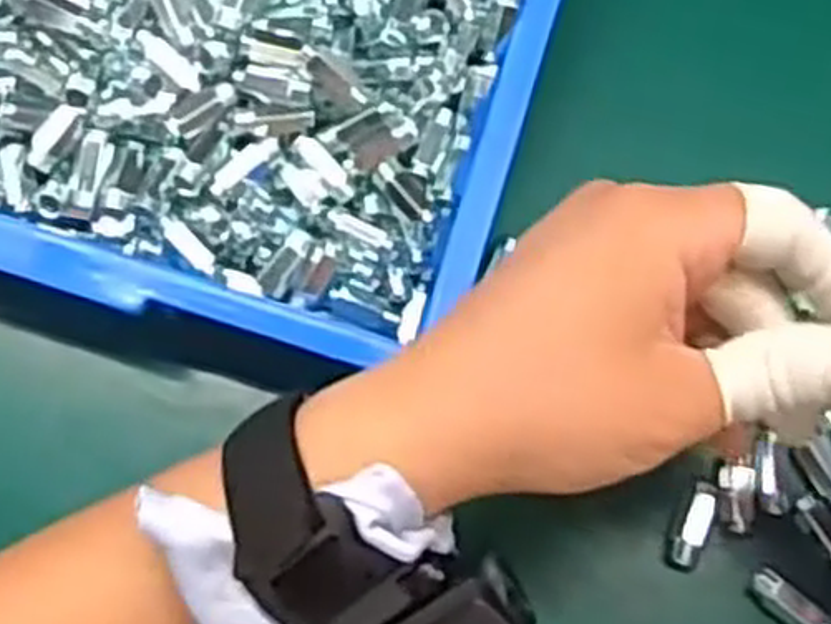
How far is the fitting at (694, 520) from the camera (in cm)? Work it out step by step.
Opposite edges: (715, 485), (673, 569)
Actual span ≈ 3.2 cm
Apparent span = √((715 − 673)² + (569 − 485)²) = 94 px
Focal length ≈ 1190 px
Distance = focal length × actual span ÷ apparent span = 1190 × 3.2 ÷ 94 = 40.5 cm
